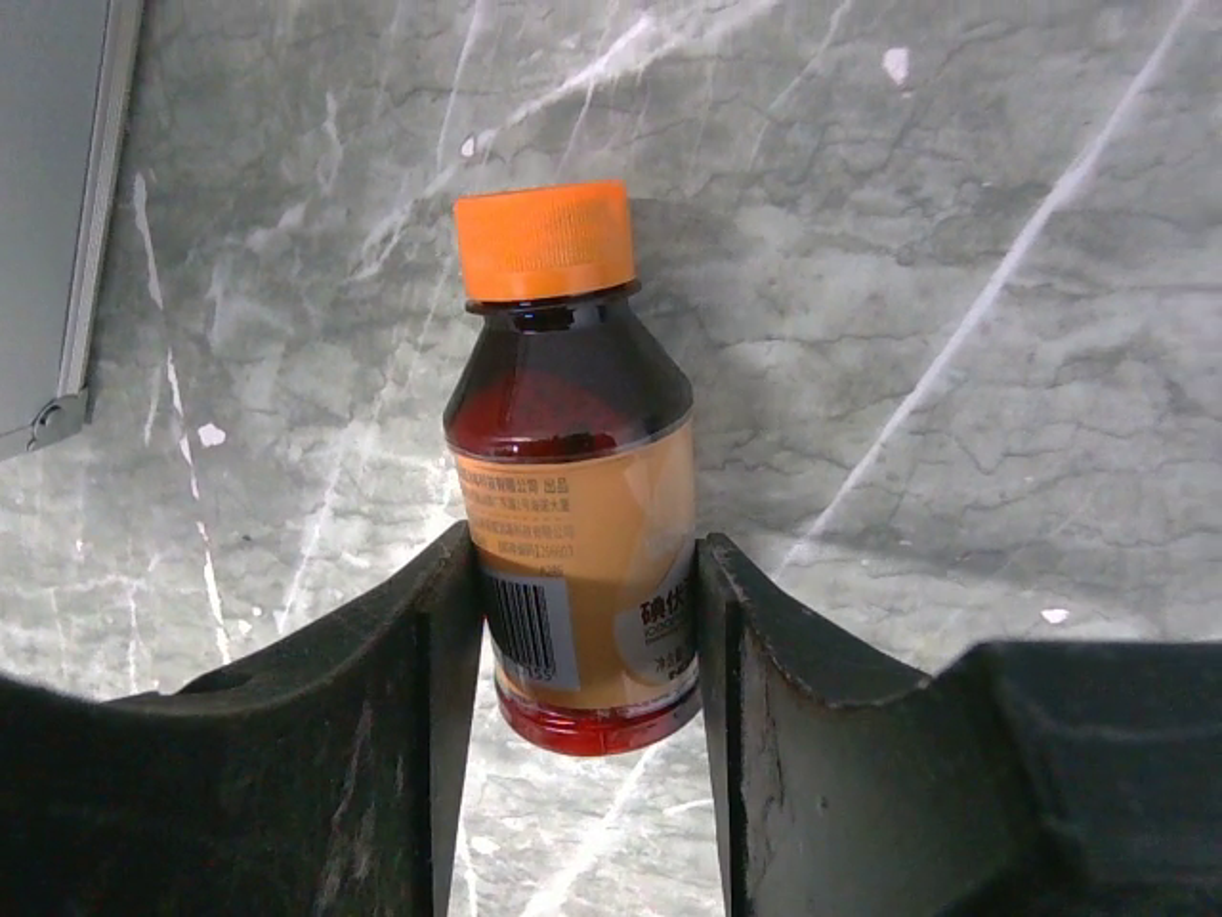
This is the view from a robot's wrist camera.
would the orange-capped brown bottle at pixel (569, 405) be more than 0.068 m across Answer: Nope
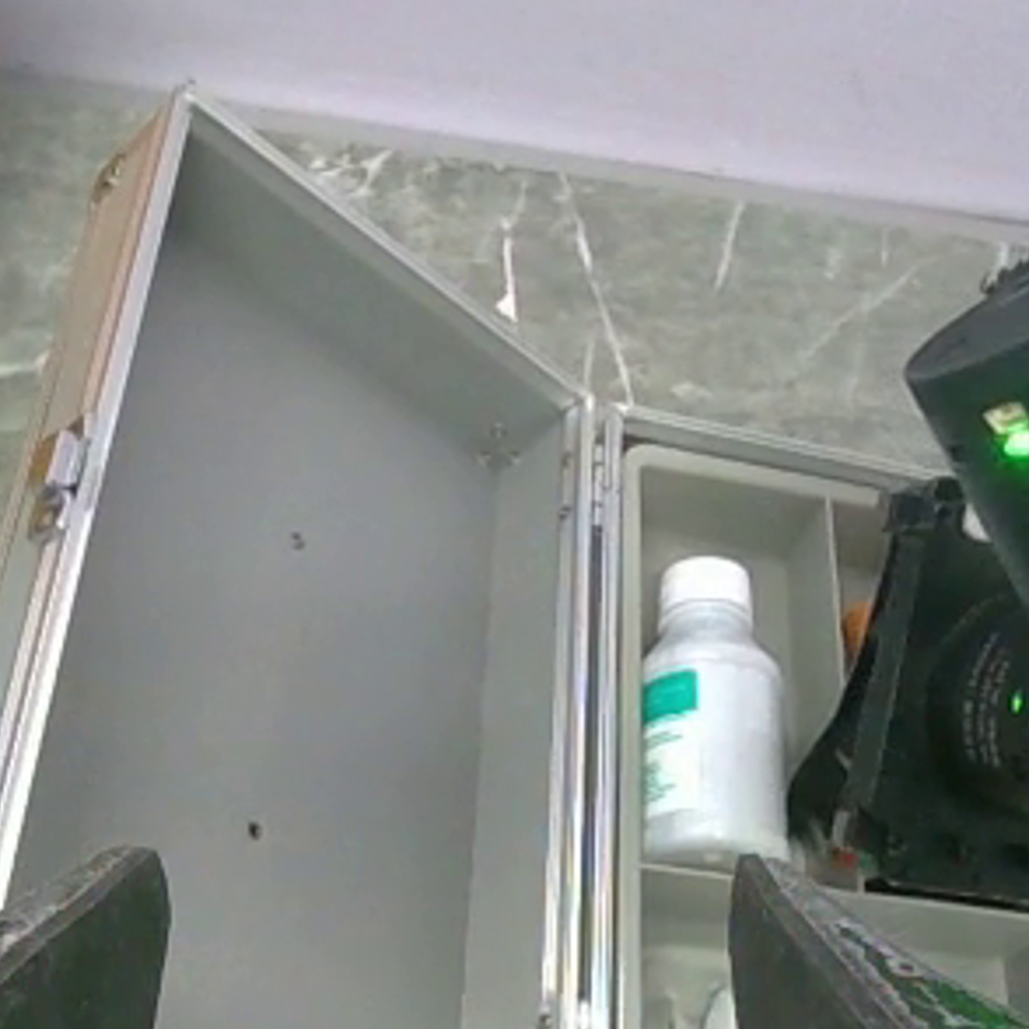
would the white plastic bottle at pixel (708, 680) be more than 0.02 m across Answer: Yep
